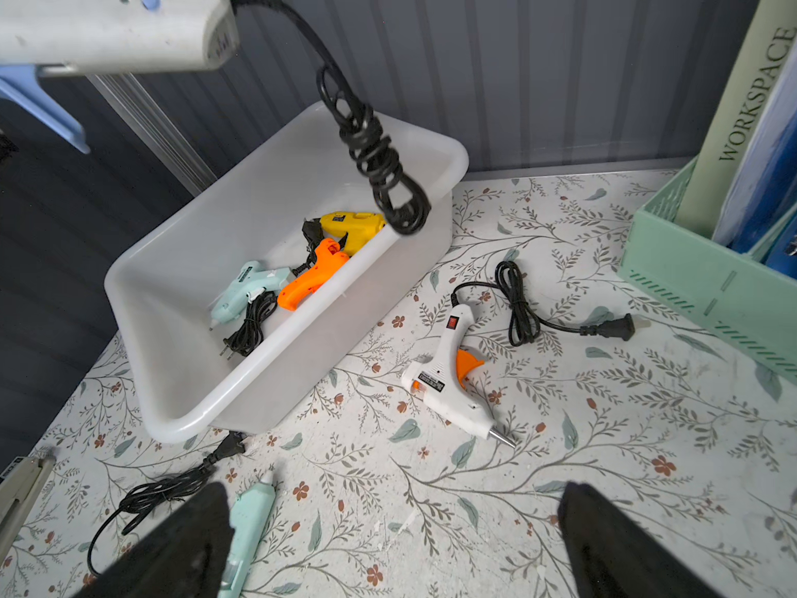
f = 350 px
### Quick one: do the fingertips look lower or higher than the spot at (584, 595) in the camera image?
higher

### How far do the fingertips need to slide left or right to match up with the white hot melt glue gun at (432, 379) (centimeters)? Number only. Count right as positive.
+2.9

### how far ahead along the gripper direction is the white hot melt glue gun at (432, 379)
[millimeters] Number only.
224

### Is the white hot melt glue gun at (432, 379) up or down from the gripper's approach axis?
down

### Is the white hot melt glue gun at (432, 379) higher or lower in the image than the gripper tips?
higher

